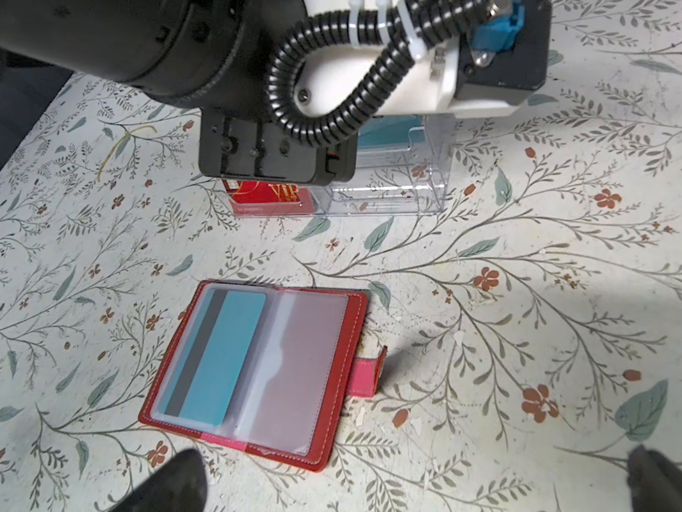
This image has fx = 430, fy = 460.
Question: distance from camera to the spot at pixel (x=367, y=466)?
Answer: about 254 mm

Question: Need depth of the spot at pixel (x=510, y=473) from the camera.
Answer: about 215 mm

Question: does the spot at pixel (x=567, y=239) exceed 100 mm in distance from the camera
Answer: yes

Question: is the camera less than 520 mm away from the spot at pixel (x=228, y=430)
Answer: yes

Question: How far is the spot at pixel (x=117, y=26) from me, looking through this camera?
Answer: about 121 mm

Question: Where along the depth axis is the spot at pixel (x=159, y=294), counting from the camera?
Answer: about 409 mm

